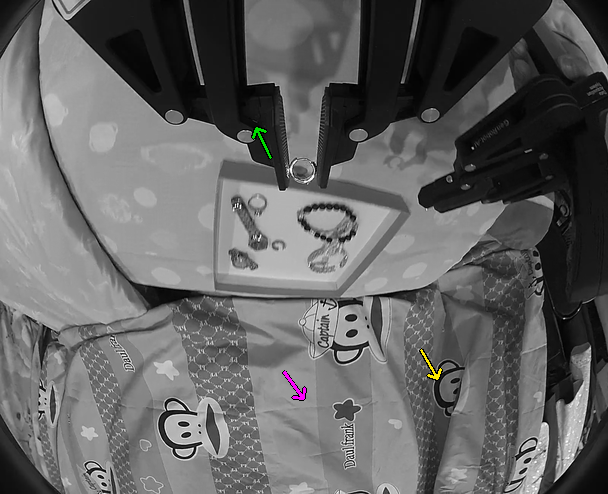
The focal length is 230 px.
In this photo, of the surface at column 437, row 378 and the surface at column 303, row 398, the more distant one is the surface at column 437, row 378.
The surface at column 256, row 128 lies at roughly 3 inches from the camera.
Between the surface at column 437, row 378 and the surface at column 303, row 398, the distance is 16 inches.
